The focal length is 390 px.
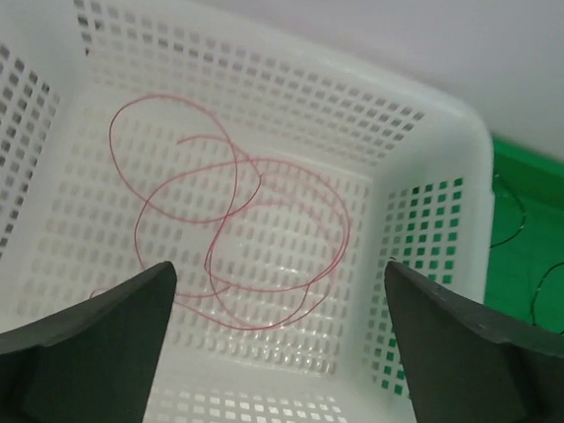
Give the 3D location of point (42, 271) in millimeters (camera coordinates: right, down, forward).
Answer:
(-182, 46, 289)

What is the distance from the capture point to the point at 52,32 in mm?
265

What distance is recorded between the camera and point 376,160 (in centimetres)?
34.7

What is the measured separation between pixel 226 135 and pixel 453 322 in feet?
0.914

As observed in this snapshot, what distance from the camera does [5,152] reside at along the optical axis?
0.855ft

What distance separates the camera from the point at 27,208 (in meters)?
0.292

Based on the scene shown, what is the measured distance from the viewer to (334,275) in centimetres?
33.9

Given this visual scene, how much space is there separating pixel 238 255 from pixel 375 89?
0.550ft

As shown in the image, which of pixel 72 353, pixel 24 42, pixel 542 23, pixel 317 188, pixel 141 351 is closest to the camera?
pixel 72 353

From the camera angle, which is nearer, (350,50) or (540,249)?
(350,50)

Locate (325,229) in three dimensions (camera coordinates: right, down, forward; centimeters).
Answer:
(3.9, 1.6, 34.5)

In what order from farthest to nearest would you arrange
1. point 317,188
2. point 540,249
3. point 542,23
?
point 540,249, point 317,188, point 542,23

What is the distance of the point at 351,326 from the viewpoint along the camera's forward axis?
1.090 ft

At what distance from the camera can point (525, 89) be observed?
0.886 ft

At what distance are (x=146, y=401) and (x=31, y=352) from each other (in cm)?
6.2

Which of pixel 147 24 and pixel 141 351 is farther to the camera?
pixel 147 24

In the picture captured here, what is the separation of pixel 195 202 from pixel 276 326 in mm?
124

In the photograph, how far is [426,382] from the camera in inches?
4.18

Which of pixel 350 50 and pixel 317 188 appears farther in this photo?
pixel 317 188

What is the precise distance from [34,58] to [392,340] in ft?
1.068

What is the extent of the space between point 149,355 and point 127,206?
0.711ft

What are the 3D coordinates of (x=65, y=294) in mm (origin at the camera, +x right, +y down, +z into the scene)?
(-164, 63, 289)

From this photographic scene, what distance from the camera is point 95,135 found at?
317 millimetres
